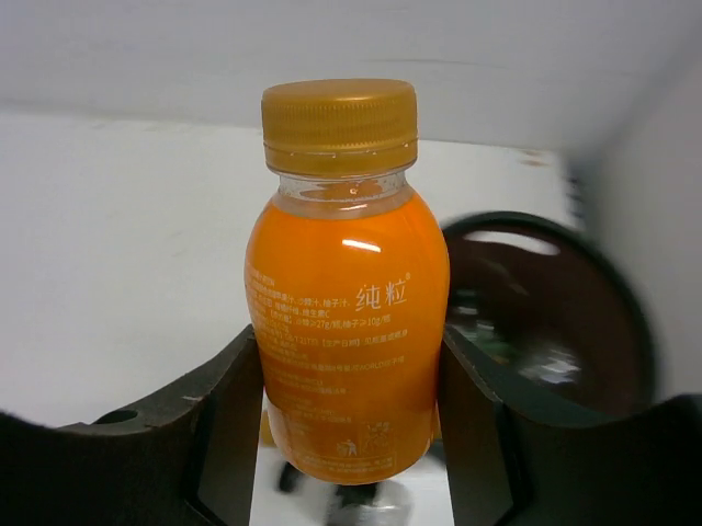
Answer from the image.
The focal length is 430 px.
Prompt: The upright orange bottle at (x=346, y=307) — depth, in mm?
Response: 101 millimetres.

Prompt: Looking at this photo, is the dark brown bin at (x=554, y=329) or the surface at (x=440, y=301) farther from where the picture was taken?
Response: The dark brown bin at (x=554, y=329).

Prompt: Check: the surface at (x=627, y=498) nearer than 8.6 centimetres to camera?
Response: Yes.

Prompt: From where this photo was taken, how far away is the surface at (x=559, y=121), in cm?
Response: 61.1 centimetres.

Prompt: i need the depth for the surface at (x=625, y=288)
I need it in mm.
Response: 308 millimetres.

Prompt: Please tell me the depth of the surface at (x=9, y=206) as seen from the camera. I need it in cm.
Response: 56.2 centimetres.

